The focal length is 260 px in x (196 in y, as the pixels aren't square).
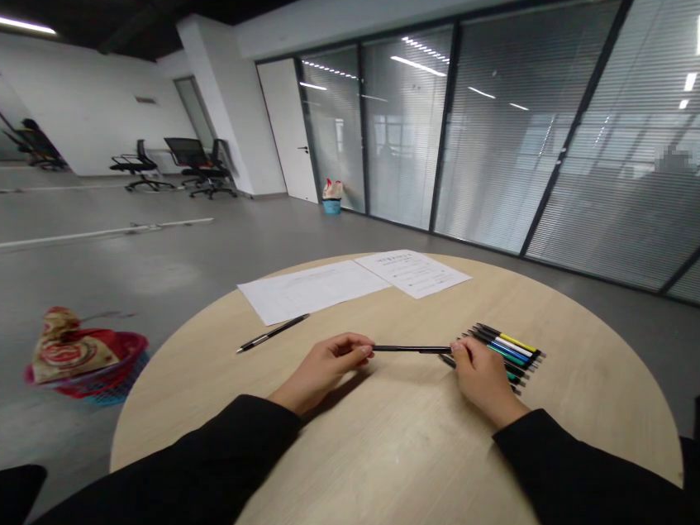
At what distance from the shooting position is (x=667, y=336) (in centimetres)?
139.6

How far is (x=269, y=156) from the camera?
495.0 centimetres

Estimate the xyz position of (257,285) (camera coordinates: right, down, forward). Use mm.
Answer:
(-207, 75, 712)

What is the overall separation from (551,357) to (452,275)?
0.363 metres

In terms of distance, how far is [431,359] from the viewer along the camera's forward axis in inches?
16.72

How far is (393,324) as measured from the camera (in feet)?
1.725

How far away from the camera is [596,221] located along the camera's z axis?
260.6cm

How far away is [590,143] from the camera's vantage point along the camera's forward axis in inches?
205.04

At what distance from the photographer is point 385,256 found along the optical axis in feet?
2.773

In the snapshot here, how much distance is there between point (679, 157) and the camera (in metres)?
3.846

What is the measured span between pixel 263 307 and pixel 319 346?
265 mm

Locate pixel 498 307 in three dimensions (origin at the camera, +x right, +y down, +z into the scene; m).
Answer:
(0.339, 0.138, 0.537)

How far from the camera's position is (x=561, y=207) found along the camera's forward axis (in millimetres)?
3331

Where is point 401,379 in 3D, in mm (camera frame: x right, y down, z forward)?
(81, 244, 394)

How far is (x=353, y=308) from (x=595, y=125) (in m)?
7.863
